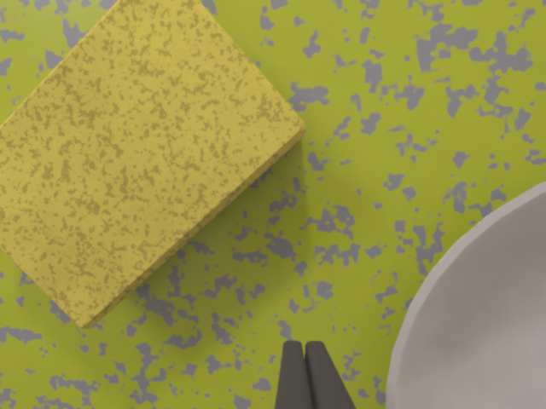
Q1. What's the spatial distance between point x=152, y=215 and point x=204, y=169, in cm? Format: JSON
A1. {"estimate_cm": 2.4}

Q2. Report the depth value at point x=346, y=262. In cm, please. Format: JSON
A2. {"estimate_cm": 14.1}

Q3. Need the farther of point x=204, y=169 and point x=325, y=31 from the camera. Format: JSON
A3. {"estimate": "point x=325, y=31"}

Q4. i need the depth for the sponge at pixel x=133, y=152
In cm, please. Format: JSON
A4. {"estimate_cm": 10.5}

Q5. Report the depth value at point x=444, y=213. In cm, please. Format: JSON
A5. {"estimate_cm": 13.6}

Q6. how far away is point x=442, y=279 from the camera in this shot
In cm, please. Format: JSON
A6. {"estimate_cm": 12.1}

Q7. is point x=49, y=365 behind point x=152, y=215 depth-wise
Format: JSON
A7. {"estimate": true}

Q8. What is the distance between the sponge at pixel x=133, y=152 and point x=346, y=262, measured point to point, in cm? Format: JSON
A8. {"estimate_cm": 9.7}

